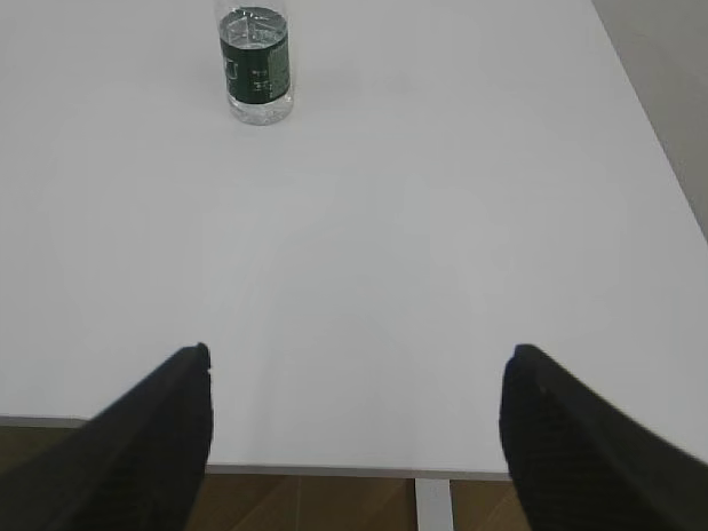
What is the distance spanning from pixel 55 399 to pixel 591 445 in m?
0.352

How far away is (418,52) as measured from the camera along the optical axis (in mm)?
594

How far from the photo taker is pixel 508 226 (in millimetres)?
458

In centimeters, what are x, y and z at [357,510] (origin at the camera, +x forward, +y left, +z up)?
(102.1, -0.6, -43.7)

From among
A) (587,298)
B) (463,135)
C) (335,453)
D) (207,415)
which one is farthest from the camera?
(463,135)

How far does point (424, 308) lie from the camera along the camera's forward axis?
0.406 meters

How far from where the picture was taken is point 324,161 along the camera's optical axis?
488 mm

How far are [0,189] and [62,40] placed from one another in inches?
7.93

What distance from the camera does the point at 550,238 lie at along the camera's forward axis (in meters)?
0.452

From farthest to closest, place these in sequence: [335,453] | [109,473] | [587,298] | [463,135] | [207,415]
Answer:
[463,135] → [587,298] → [335,453] → [207,415] → [109,473]

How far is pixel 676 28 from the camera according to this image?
74.3cm

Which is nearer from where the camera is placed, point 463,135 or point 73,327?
point 73,327

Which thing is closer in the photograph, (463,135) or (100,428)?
(100,428)

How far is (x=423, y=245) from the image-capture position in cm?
44.0

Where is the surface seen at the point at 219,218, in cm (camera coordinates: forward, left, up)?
(44.3, 10.7, 3.8)

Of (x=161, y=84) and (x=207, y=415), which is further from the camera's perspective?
(x=161, y=84)

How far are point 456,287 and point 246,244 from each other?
0.535 feet

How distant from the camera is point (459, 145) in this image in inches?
20.12

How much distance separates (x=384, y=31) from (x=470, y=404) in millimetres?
428

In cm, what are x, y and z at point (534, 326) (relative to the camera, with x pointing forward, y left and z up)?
(40.3, -12.9, -4.4)

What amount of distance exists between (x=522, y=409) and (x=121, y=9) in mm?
641

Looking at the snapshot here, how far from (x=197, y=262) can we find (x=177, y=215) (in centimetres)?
5.0

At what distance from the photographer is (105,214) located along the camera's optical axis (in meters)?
0.438
